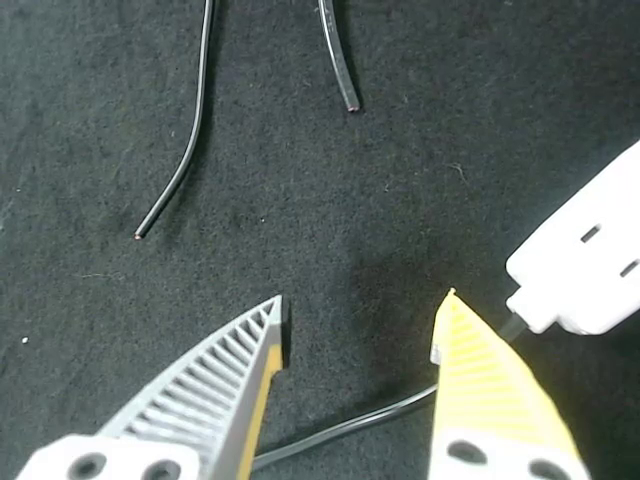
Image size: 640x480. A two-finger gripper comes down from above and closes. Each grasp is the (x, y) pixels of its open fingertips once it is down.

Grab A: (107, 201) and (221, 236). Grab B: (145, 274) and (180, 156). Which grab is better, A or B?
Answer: A

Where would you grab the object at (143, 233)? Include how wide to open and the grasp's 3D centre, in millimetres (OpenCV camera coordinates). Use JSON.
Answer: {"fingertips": [[142, 196], [191, 217]], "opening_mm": 23, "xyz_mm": [-54, -10, 174]}

